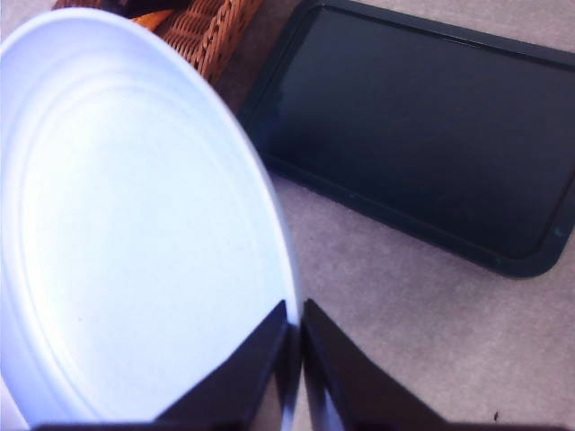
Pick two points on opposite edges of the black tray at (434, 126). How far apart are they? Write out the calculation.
True size ≈ 16.5 cm
Edges: (393, 225), (440, 23)
Size in pixels = √((440 − 393)² + (225 − 23)²) = 207 px
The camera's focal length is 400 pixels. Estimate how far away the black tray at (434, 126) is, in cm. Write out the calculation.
Distance = focal length × true size / size in pixels = 400 × 16.5 / 207 = 31.9 cm
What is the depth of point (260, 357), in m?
0.09
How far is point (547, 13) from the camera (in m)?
0.30
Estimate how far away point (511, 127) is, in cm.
28.8
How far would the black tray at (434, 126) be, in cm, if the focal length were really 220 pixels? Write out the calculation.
Distance = focal length × true size / size in pixels = 220 × 16.5 / 207 = 17.5 cm
